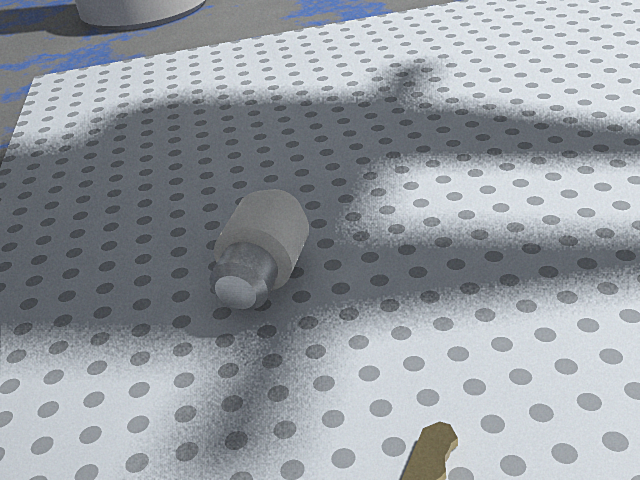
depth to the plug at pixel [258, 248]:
192 mm
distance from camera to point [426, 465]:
149 mm
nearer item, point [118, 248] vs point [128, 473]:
point [128, 473]
